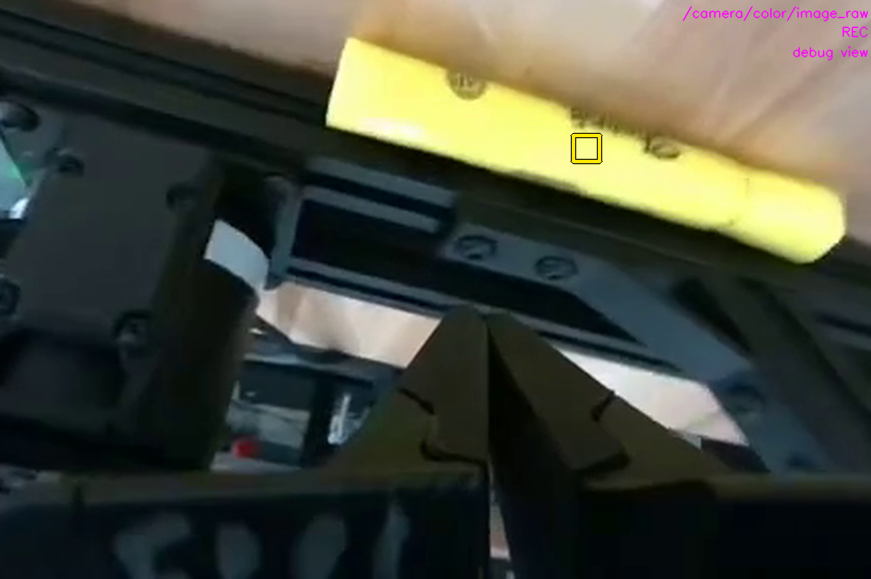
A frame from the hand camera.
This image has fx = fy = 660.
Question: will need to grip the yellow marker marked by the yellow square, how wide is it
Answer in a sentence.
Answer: Width-wise, the yellow marker marked by the yellow square comes in at 1.6 centimeters.

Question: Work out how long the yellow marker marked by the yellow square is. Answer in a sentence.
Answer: The longest visible dimension of the yellow marker marked by the yellow square is 11.6 centimeters.

